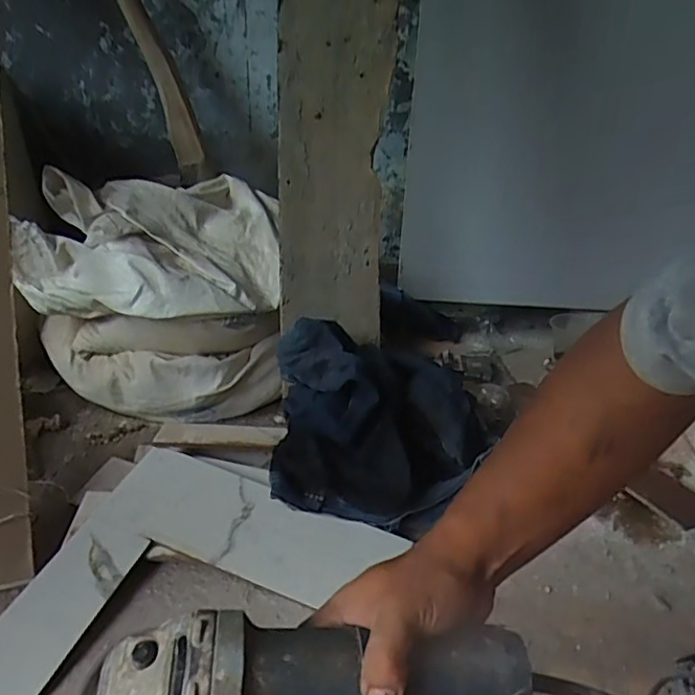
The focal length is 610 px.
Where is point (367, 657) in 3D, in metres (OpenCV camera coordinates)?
(0.011, 0.174, 0.340)

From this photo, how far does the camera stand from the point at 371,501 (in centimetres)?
79.2

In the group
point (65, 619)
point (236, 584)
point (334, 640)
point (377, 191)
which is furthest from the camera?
point (377, 191)

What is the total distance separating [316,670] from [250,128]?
98.4 centimetres

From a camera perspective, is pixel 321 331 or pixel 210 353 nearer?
pixel 321 331

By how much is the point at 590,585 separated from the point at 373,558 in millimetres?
279

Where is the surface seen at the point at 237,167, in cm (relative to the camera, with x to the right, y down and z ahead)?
(-21.4, -34.7, 117.1)

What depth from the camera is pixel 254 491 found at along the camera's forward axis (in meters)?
0.840

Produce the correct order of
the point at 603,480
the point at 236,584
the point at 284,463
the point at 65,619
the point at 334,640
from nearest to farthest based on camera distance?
the point at 334,640
the point at 603,480
the point at 65,619
the point at 236,584
the point at 284,463

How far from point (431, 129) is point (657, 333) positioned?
1.665ft

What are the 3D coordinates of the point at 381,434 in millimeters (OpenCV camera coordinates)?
(46, 118, 816)

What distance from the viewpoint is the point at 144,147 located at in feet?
3.818

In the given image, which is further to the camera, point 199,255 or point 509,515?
point 199,255

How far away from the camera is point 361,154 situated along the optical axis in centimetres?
86.9

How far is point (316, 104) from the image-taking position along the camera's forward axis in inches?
32.61

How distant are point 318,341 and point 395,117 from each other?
514 millimetres

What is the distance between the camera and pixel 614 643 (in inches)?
27.40

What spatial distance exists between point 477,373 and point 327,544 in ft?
1.685

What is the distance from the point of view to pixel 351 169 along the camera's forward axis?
876 mm

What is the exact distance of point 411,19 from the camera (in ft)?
3.080

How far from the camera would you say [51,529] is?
0.816 metres

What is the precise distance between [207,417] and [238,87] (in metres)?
0.599

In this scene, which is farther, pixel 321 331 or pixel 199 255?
pixel 199 255
